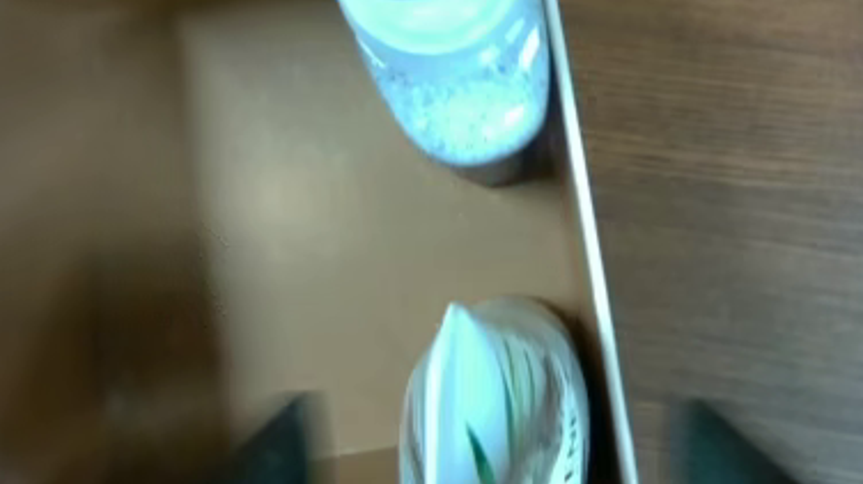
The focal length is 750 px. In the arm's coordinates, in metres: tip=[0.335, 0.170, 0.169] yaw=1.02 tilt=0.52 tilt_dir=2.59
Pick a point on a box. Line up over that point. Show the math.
Box: at (152, 239)
Spot straight below the gripper: (517, 297)
Error right in the picture ≈ -0.137 m
Error up in the picture ≈ 0.020 m
Picture right, in the arm's axes = (cos(yaw), sin(yaw)) = (cos(1.02), sin(1.02)) = (0.523, 0.852)
Picture up, in the arm's axes = (-sin(yaw), cos(yaw)) = (-0.852, 0.523)
Move = error right × picture right + error up × picture up = -0.137 × (0.523, 0.852) + 0.020 × (-0.852, 0.523) = (-0.089, -0.106) m
New position = tip + move = (0.335, 0.170) + (-0.089, -0.106) = (0.246, 0.064) m
Distance to move = √((-0.089)² + (-0.106)²) = 0.138 m
Lined up before moving (within 0.02 m)? 0.138 ≥ 0.02, so no
